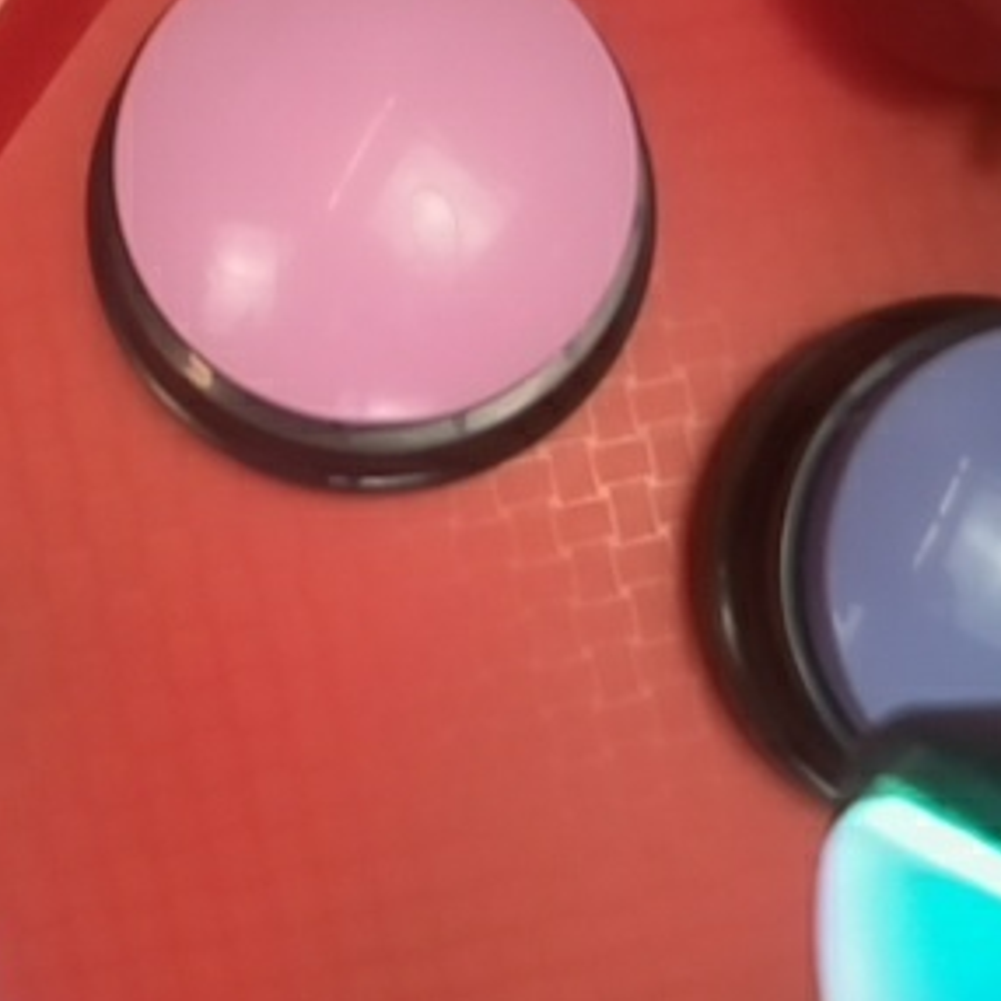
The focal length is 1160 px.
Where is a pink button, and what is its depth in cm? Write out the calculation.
Location: (379, 190)
Endpoints: (113, 171), (642, 171)
Apparent size = 642 − 113 = 529 px
Real size ≈ 7.1 cm
Depth = focal length × real size / apparent size = 1160 × 7.1 / 529 = 15.6 cm
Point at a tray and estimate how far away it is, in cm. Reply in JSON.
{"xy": [379, 873], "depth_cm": 18.5}
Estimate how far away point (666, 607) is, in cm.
18.9
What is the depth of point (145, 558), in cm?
18.4
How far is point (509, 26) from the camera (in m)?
0.156
